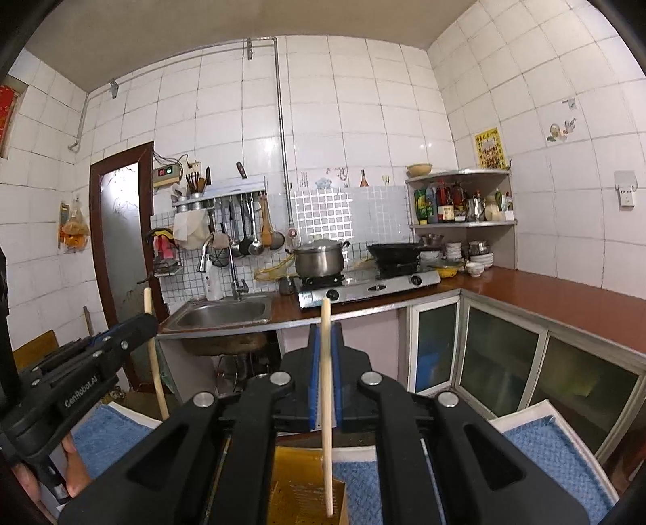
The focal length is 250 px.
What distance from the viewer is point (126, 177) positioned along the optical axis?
1.287 metres

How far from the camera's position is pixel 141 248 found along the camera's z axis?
1383 mm

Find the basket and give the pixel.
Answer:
[307, 489]

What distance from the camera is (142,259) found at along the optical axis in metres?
1.394

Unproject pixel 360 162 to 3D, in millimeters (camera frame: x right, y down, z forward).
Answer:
(246, -688, 1554)

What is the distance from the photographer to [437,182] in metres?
1.477

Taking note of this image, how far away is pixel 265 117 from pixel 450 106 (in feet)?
4.850

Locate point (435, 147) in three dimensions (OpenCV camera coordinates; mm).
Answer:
(869, -915, 1639)

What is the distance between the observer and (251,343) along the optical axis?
3.507 feet

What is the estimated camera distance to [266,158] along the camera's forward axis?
144.3 cm

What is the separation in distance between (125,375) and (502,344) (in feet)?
8.580

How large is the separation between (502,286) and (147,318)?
1359mm

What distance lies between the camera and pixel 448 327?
115.3 cm

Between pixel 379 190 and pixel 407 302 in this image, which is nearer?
pixel 407 302

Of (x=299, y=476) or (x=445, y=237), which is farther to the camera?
(x=445, y=237)

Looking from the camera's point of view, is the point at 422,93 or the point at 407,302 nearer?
the point at 407,302

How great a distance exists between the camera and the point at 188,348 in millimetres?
1022

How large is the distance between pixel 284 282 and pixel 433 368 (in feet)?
3.278
